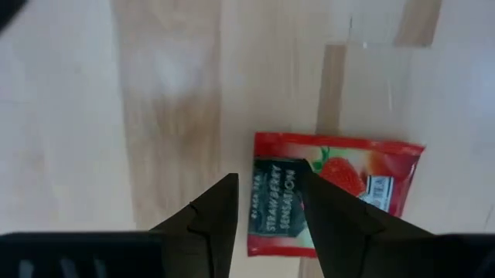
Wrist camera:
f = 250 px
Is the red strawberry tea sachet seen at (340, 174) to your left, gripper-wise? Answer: nope
